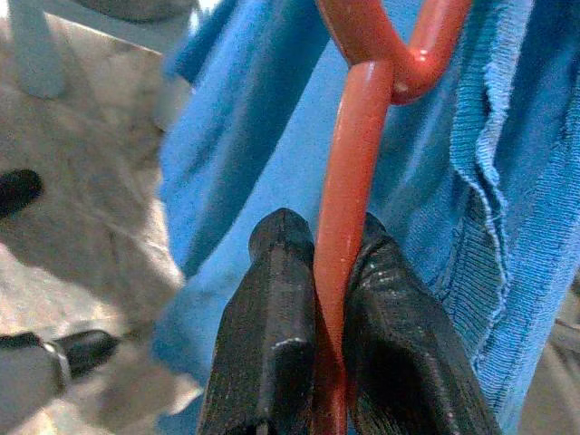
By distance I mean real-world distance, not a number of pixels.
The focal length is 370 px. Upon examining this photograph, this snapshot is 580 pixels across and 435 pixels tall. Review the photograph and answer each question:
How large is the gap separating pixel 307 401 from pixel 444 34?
0.08 m

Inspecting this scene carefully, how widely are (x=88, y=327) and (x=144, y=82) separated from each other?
557mm

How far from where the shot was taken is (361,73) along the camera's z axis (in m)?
0.07

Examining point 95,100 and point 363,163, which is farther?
point 95,100

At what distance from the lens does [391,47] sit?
0.234ft

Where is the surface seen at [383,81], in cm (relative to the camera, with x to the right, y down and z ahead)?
(1.9, -2.6, 7.1)

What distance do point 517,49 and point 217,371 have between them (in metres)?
0.09

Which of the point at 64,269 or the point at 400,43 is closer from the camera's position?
the point at 400,43

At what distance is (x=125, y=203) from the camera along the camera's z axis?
2.525ft

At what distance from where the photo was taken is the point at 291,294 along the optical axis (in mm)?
63

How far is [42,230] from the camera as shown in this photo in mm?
701

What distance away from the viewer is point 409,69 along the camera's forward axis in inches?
2.92

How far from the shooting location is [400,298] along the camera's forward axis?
0.204ft

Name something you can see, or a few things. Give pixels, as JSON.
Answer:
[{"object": "red hanger", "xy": [349, 135]}]

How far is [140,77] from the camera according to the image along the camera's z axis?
34.11 inches

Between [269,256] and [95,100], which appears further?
[95,100]

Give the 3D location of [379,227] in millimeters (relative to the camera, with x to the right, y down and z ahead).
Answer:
(19, 3, 78)
